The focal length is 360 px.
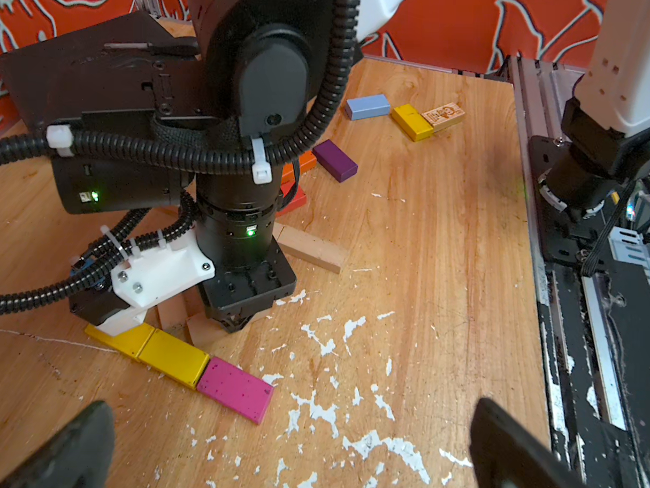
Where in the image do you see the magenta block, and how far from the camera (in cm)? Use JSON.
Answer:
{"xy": [235, 385], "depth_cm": 31.5}

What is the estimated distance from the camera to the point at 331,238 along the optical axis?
421 mm

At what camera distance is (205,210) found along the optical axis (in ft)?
0.762

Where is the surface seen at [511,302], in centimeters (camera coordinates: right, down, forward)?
(19.1, 5.4, 40.0)

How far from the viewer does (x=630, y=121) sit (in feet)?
1.161

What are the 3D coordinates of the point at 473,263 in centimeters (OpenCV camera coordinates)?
(16.2, 1.8, 42.0)

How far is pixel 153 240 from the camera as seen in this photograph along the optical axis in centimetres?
23.3

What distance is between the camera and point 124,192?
180 mm

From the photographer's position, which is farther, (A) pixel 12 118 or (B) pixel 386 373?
(A) pixel 12 118

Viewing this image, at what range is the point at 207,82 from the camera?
165mm

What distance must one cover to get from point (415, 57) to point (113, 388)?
710 mm

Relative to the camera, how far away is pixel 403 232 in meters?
0.435

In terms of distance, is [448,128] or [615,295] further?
[448,128]

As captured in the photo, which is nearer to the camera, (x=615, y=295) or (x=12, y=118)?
(x=615, y=295)

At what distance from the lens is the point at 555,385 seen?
36.2cm

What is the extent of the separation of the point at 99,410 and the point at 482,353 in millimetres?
350

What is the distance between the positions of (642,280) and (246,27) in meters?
0.483

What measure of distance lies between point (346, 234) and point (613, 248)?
305 mm
